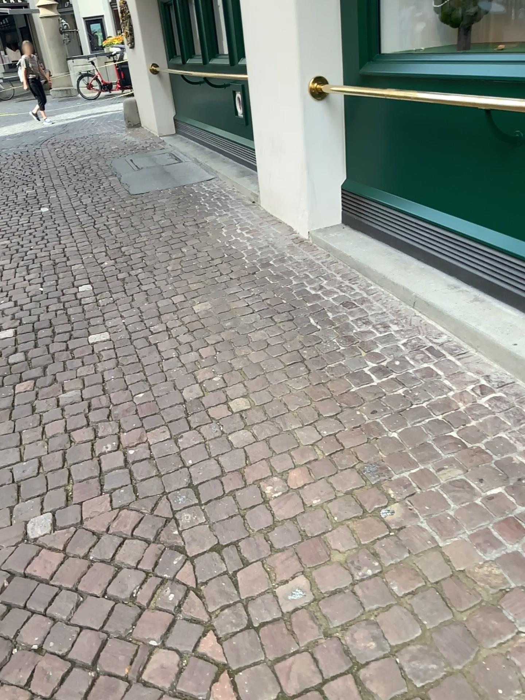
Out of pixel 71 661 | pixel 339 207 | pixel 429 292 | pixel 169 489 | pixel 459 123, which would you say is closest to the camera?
pixel 71 661

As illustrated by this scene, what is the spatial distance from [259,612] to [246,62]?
392cm

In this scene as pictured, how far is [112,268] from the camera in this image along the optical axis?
4.20m

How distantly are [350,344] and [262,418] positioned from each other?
2.22ft

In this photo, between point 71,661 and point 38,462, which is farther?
point 38,462

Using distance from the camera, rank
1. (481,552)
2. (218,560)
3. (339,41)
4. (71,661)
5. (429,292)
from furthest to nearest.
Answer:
(339,41)
(429,292)
(218,560)
(481,552)
(71,661)

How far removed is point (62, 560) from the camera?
75.5 inches

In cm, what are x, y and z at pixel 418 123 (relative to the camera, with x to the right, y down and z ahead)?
(85, -118, 313)

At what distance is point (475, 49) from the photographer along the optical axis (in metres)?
2.79

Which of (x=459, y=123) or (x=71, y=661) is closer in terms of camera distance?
(x=71, y=661)

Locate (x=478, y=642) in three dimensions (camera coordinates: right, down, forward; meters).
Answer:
(0.56, 0.77, 1.50)

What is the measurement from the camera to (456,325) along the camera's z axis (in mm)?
2764

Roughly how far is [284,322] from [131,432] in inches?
42.3

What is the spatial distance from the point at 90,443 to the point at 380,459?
1.20 meters

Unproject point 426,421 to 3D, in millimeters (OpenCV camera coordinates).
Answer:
(650, 310, 2289)

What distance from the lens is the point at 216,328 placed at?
3.21 m

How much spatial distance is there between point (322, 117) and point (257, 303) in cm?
142

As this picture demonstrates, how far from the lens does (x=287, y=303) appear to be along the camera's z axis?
3.36 metres

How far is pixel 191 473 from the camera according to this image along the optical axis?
2.23 meters

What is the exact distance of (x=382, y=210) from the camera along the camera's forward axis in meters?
3.65

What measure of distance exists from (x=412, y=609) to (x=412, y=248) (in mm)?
2285

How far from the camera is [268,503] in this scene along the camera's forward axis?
204 cm

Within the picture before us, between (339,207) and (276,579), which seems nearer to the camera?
(276,579)
